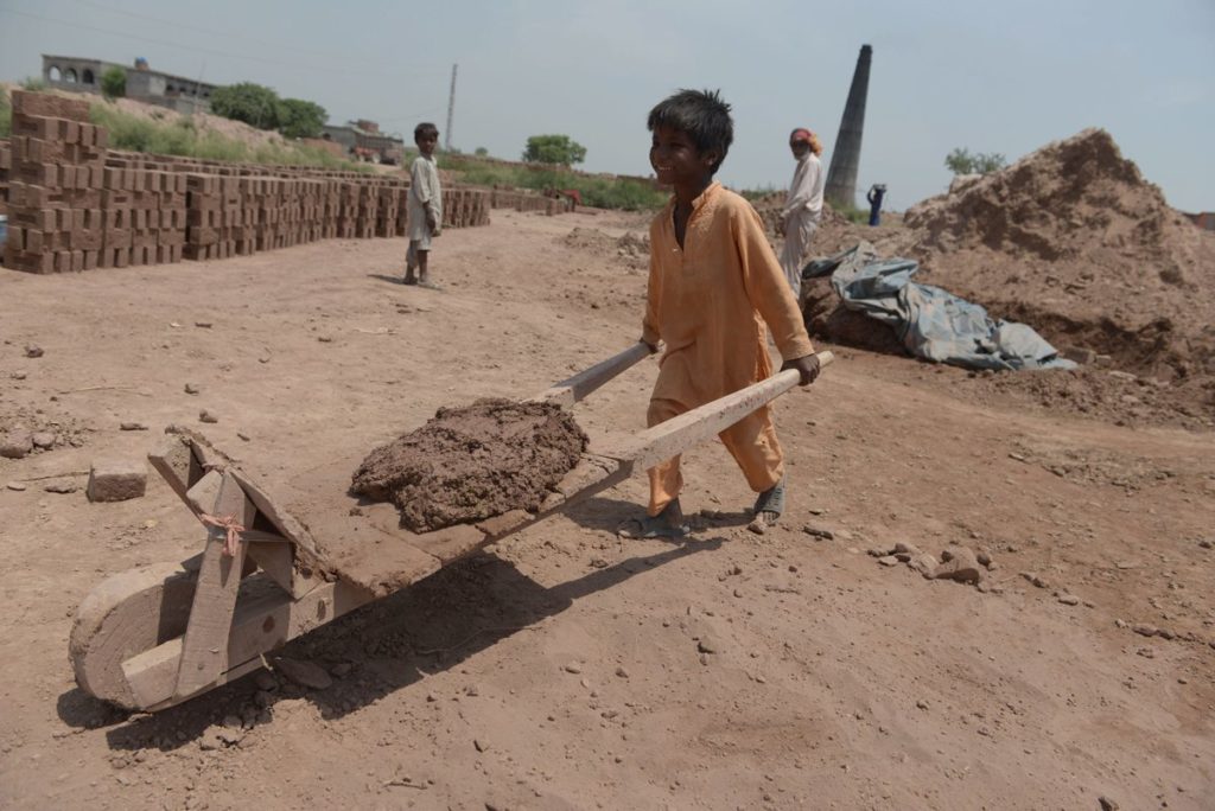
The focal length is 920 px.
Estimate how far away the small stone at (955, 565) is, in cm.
381.8
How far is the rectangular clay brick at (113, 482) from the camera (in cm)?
344.7
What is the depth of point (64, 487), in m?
3.49
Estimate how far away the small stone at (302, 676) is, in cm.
255.3
